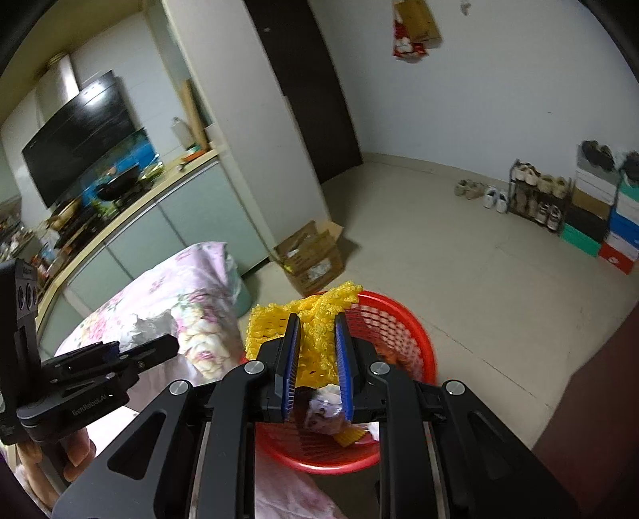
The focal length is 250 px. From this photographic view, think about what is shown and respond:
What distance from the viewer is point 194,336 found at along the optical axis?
0.949 ft

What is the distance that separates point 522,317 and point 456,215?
772 mm

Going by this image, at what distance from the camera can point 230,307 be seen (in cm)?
40.7

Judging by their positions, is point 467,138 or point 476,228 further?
point 467,138

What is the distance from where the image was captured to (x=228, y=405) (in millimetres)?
60

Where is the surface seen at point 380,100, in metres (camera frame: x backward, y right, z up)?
(-1.680, 0.527, 1.347)

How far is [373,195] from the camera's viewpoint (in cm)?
176.8

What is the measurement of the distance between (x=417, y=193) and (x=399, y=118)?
2.258 ft

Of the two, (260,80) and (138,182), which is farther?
(138,182)

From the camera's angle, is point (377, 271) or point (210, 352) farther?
point (377, 271)

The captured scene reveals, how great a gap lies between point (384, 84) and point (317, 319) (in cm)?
207.4

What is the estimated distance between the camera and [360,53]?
1422 mm

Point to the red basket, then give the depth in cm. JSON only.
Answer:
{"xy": [399, 315], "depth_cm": 24.5}

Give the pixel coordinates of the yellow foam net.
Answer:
[271,323]

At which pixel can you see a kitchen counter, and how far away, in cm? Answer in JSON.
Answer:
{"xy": [159, 187], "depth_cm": 97.3}

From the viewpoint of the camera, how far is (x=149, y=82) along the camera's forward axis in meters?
1.004

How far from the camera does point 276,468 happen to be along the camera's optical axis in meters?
0.177

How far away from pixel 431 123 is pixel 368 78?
2.163 feet

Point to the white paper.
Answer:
[153, 325]

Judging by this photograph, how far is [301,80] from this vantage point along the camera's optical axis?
64.44 inches

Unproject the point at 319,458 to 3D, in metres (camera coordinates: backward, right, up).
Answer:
(-0.190, 0.002, -0.197)
